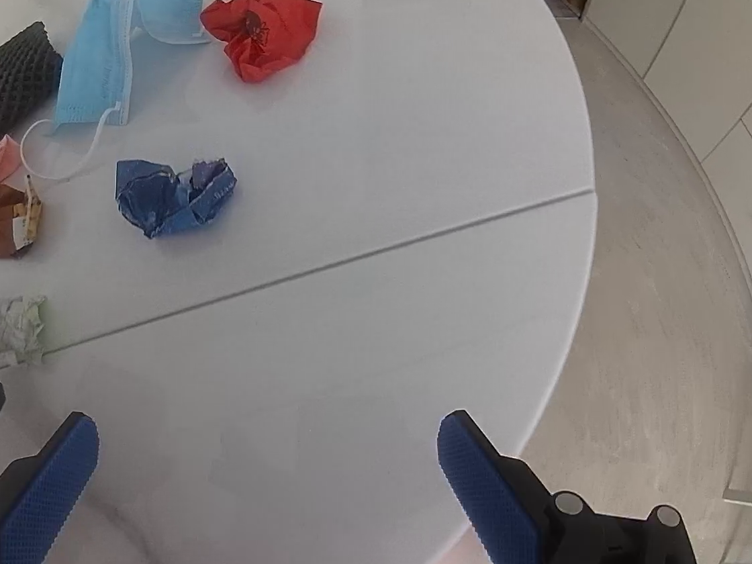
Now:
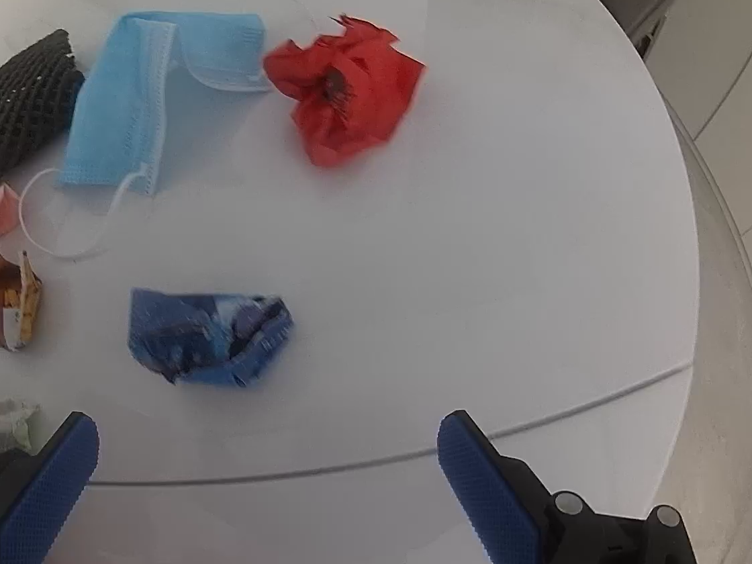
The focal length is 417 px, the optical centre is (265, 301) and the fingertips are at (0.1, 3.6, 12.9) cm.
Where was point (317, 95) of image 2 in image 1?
[241, 33]
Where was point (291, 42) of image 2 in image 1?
[219, 0]
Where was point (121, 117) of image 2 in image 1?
[99, 69]
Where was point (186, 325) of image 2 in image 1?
[157, 177]
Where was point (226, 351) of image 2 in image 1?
[187, 198]
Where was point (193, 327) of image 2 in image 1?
[162, 179]
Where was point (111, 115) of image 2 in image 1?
[90, 69]
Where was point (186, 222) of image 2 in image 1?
[153, 136]
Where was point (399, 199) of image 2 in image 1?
[311, 97]
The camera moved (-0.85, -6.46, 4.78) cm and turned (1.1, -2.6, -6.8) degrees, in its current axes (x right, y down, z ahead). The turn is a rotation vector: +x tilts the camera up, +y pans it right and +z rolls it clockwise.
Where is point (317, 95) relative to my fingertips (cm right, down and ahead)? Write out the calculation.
In image 1: (241, 33)
Lens distortion: too large to triangulate
Depth ≈ 16.6 cm
Right of the camera ≈ 2.3 cm
Down from the camera ≈ -9.0 cm
Offset = (right, down, depth) - fingertips = (2.3, -9.0, 16.6) - (0.1, 3.6, 12.9) = (2.2, -12.6, 3.7) cm
Between the fingers? no
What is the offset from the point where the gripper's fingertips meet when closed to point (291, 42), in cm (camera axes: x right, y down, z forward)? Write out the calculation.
In image 1: (219, 0)
Lens distortion: too large to triangulate
Depth ≈ 15.8 cm
Right of the camera ≈ 1.1 cm
Down from the camera ≈ -11.4 cm
Offset = (right, down, depth) - fingertips = (1.1, -11.4, 15.8) - (0.1, 3.6, 12.9) = (1.0, -15.0, 2.9) cm
Between the fingers? no
